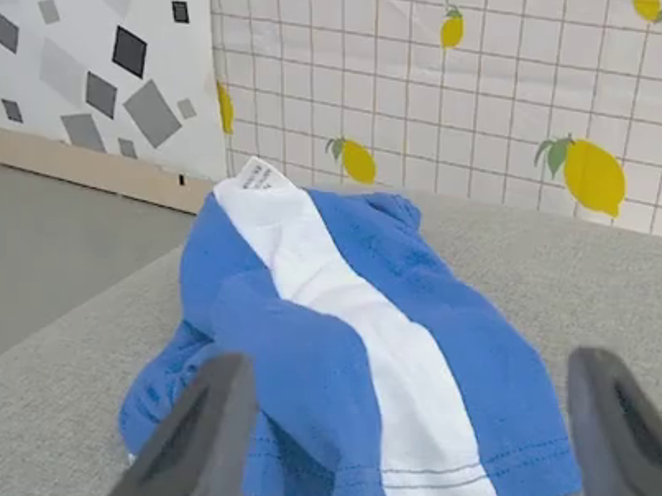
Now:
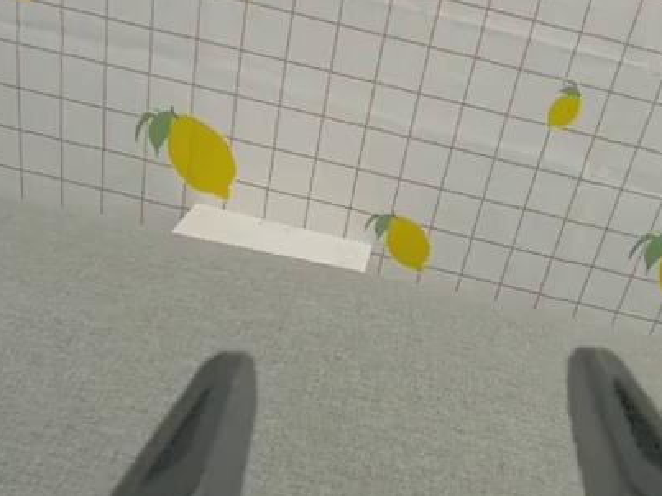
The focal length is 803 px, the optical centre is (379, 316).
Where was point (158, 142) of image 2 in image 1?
[555, 166]
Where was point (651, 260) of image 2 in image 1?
out of view
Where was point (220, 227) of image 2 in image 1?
hidden
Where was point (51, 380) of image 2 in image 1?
[574, 324]
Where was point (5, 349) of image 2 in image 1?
[534, 302]
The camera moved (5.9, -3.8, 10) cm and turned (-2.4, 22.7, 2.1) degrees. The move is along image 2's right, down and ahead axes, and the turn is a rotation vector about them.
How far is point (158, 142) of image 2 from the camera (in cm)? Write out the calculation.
In image 1: (555, 166)
Lens distortion: small
Corrected for the turn = (555, 166) rotated by (2.4, -22.7, -2.1) degrees = (226, 131)
Disparity in x = 226 - 158 = 68 px
Pixels from centre = 226 - 379 = -153 px
Depth = (focal length * move right - pixels from centre * move ahead) / disparity = (803 * 5.9 - (-153) * 10) / 68 = (4737.7 - (-1530)) / 68 = 6267.7 / 68 = 92.2 cm
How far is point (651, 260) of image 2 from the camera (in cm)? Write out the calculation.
In image 1: out of view, so can't triangulate
Depth: about 93.1 cm
